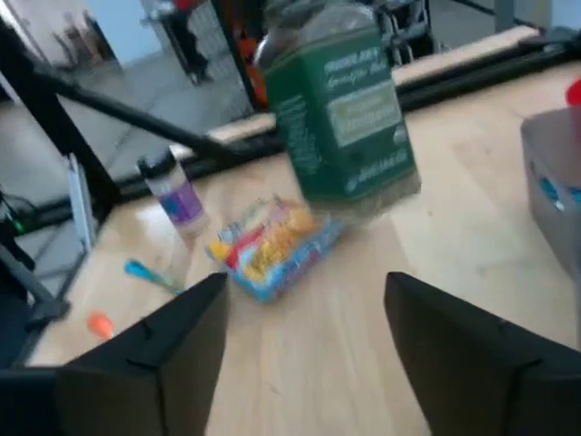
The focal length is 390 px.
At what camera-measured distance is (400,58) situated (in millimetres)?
2095

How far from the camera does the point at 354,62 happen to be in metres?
0.168

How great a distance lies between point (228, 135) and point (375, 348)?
20.19 inches

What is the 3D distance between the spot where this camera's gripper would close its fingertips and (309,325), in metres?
0.240

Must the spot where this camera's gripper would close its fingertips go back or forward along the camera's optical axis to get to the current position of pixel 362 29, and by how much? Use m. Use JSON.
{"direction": "forward", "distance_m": 0.061}

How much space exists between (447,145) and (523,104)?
0.115 metres

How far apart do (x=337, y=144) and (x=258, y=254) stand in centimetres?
21.8

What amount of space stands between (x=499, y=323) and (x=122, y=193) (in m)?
0.666

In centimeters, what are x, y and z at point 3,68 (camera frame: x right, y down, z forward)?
(-39.0, -20.3, 50.4)

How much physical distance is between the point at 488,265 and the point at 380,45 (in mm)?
228

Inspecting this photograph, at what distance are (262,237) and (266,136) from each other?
0.963ft

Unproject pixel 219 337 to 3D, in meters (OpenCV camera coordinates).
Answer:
(-0.017, 0.028, 0.091)

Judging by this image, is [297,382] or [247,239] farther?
[247,239]

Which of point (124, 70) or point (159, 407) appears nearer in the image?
point (159, 407)

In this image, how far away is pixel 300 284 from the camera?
0.379m

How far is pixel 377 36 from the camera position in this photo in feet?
0.573

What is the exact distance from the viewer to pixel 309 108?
0.167 m

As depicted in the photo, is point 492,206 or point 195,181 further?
point 195,181

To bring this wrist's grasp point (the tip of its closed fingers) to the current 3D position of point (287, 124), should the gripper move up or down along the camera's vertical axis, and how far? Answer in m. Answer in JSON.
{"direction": "up", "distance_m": 0.063}

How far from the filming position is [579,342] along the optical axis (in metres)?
0.257

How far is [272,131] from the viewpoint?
2.117 ft

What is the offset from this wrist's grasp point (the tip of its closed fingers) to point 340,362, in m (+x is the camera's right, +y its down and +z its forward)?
(0.034, 0.092, 0.191)

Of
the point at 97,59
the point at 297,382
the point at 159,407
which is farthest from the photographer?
the point at 97,59

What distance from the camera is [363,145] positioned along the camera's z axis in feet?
0.574

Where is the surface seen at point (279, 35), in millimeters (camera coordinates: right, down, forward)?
(-5, -75, 160)

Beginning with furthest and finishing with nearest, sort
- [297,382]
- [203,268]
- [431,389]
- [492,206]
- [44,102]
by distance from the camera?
[44,102], [203,268], [492,206], [297,382], [431,389]

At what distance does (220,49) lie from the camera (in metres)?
2.524
